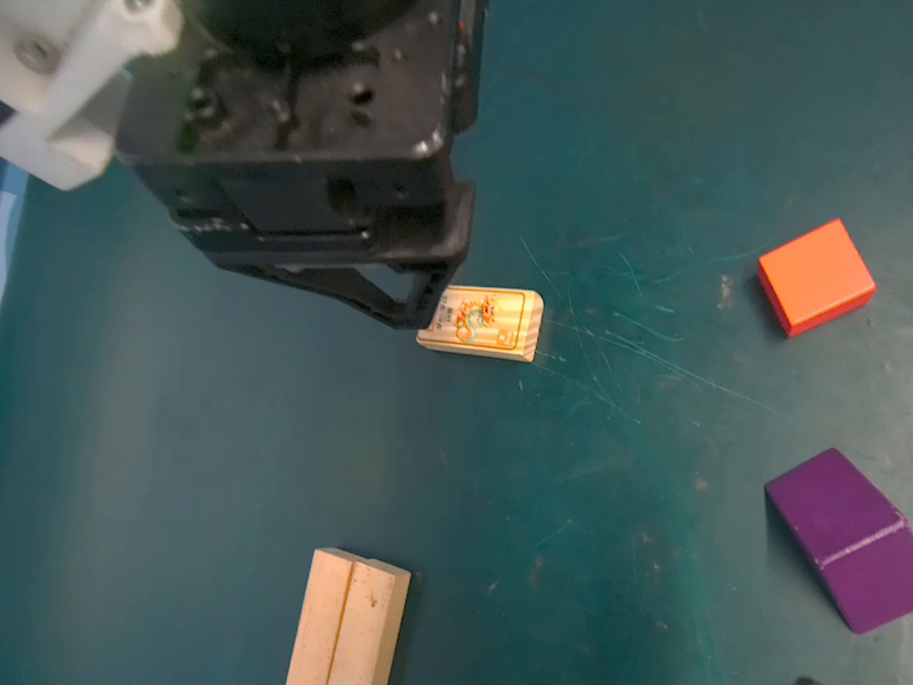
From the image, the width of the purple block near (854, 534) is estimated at 0.031 m.
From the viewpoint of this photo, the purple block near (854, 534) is 0.173 m away.
